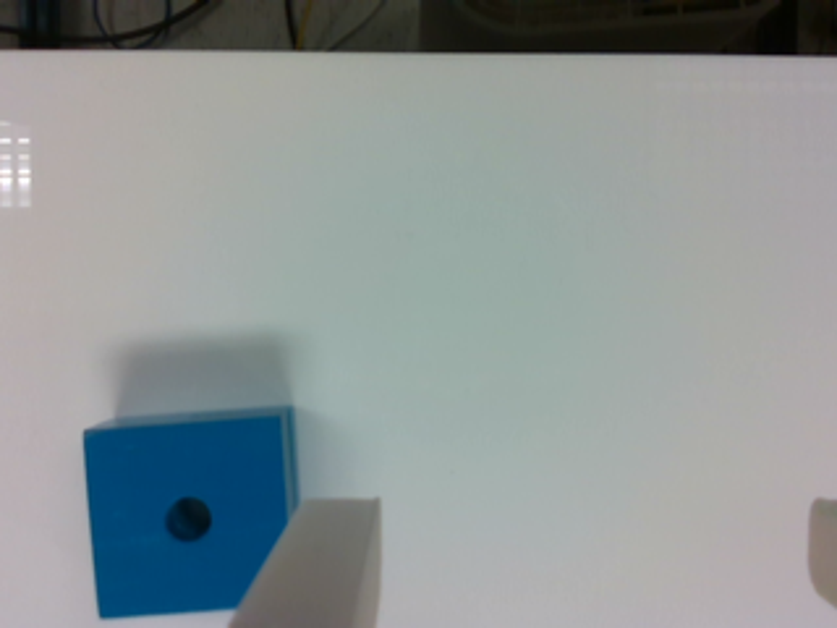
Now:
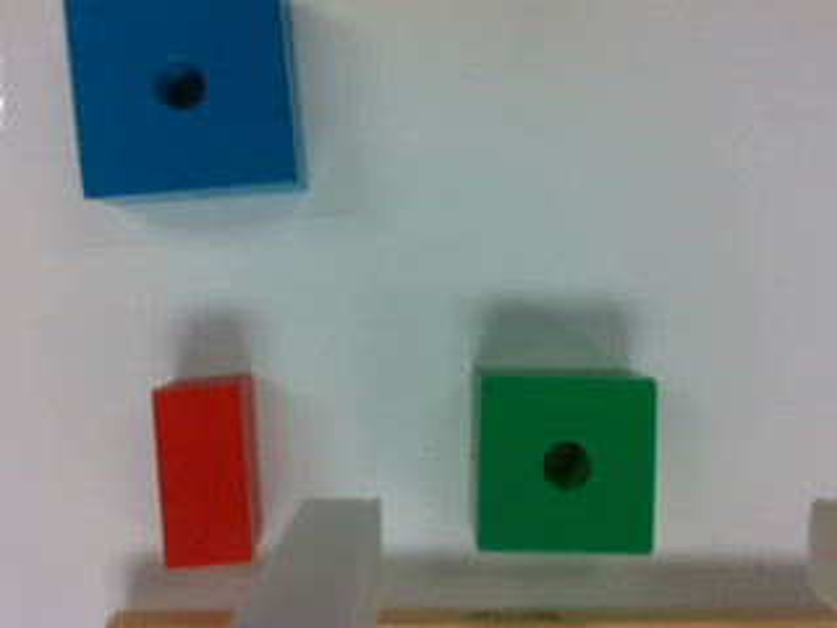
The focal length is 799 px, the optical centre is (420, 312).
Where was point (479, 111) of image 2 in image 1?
[465, 502]
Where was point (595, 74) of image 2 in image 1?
[572, 470]
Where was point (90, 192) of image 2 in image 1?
[106, 615]
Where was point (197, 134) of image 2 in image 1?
[203, 564]
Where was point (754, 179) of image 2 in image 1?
[721, 569]
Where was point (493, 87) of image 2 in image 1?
[477, 481]
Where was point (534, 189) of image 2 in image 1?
[516, 575]
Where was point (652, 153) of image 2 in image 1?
[626, 543]
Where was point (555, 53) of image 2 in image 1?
[536, 450]
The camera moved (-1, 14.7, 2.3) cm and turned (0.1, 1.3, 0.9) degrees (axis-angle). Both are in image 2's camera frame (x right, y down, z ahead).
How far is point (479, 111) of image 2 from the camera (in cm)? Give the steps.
Match in image 1: (465, 502)
Lens distortion: small
Corrected for the turn = (465, 502) rotated by (-0.1, -1.3, -0.9) degrees = (450, 503)
Parallax in y = 503 - 111 = 392 px
Pixels from centre = 503 - 312 = 191 px
Depth = (focal length * move down - pixels from centre * move ahead) / parallax = (799 * 14.7 - 191 * 2.3) / 392 = (11745.3 - 439.3) / 392 = 11306 / 392 = 28.8 cm
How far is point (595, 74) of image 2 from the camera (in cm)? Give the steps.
Match in image 1: (572, 470)
Lens distortion: small
Corrected for the turn = (572, 470) rotated by (-0.1, -1.3, -0.9) degrees = (556, 469)
Parallax in y = 469 - 74 = 395 px
Pixels from centre = 469 - 312 = 157 px
Depth = (focal length * move down - pixels from centre * move ahead) / parallax = (799 * 14.7 - 157 * 2.3) / 395 = (11745.3 - 361.1) / 395 = 11384.2 / 395 = 28.8 cm
